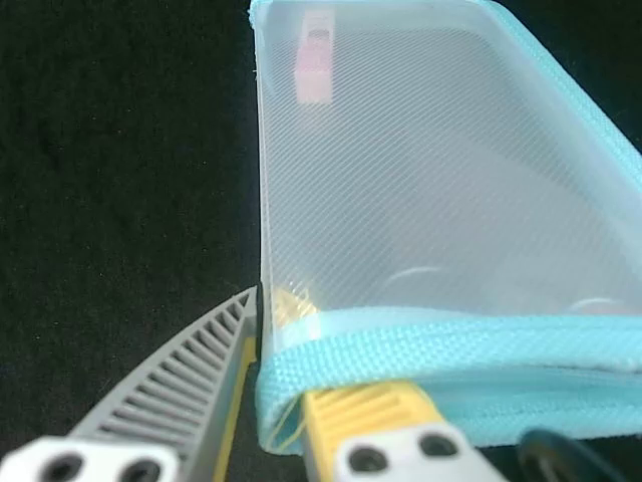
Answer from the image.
For the surface at (138, 90) and the pouch at (421, 181), how much farther from the camera is the first? Use centimeters. Number only.
4.9

Measure the straight-line distance from the surface at (138, 90) to the pouch at (421, 181). Use centimeters. Number only.
15.8

Depth to the surface at (541, 281), please. Use centimeters. Number only.
17.0

Has the surface at (570, 62) got more than 60 cm of space between it and the camera? (Y/N)
N.

Quick sanity check: the surface at (21, 195) more than 10 cm out from the camera? (Y/N)
Y.

What is the depth value of the surface at (498, 63)? Use centimeters. Number only.
22.9

